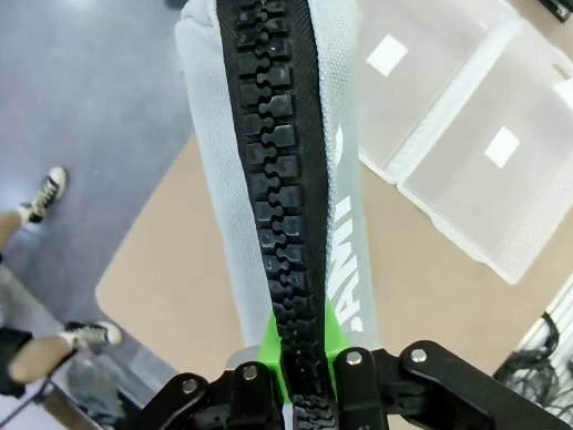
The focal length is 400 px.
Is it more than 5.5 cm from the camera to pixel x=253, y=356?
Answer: yes
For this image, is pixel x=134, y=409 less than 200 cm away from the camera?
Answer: yes
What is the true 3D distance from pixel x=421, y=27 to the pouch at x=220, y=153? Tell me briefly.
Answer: Around 48.0 cm.
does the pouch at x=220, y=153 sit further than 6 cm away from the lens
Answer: yes
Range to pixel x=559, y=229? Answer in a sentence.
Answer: That's 52.1 cm.
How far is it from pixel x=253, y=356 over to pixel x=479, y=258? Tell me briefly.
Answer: 42.7 cm or so.
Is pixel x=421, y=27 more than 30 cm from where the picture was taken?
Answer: yes
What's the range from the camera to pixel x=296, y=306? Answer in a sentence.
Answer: That's 11.2 cm.
